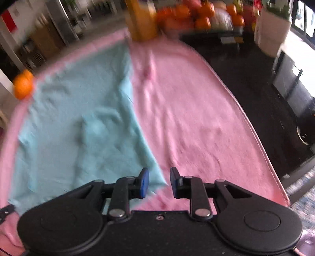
farthest of the pink cloth seen at (197, 128) and the tall orange bottle seen at (140, 19) ... The tall orange bottle
the spot at (101, 237) z distance from camera ... 40 mm
closer to viewer the spot at (257, 85) vs the spot at (169, 31) ... The spot at (257, 85)
distance from camera to the spot at (232, 165) ... 172 mm
